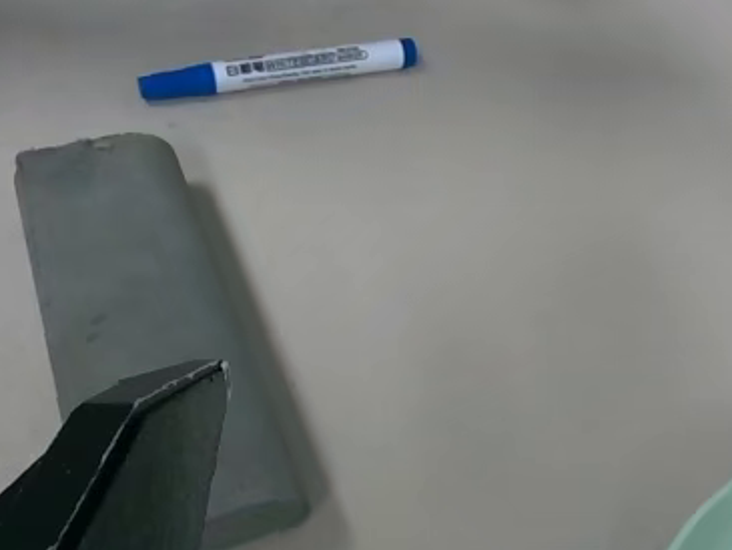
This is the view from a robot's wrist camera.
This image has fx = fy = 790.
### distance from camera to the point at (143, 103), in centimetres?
31.1 centimetres from the camera.

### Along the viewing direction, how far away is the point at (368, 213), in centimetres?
Estimated at 29.0 centimetres.

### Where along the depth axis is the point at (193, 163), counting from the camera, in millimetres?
Depth: 295 millimetres.

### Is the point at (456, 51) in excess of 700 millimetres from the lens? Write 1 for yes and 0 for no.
0

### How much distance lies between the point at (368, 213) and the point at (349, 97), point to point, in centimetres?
They're about 6.4 centimetres apart.

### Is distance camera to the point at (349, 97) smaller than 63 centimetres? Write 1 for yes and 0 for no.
1

